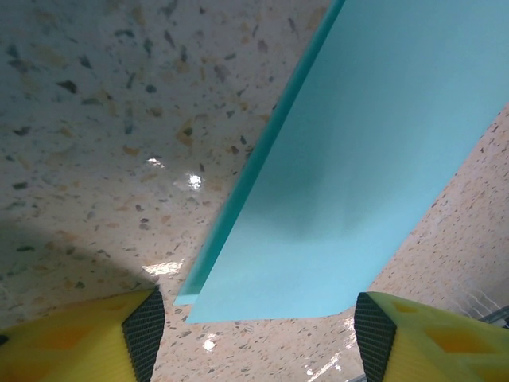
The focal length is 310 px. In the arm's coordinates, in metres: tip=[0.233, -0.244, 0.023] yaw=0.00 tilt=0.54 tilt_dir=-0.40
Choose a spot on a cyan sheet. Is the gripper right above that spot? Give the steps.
Cyan sheet: at (406, 85)
Where the gripper would land: (237, 269)
Offset right in the image ≈ 0.056 m
Offset up in the image ≈ 0.053 m
Image right, in the arm's axes = (cos(yaw), sin(yaw)) = (cos(0.00), sin(0.00)) = (1.000, 0.000)
Image up, in the arm's axes = (-sin(yaw), cos(yaw)) = (0.000, 1.000)
Move = offset right × image right + offset up × image up = 0.056 × (1.000, 0.000) + 0.053 × (0.000, 1.000) = (0.056, 0.053) m
New position = tip + move = (0.233, -0.244) + (0.056, 0.053) = (0.289, -0.191) m
Length of the move = √(0.056² + 0.053²) = 0.077 m
Lined up (within 0.02 m)? 0.077 ≥ 0.02, so no
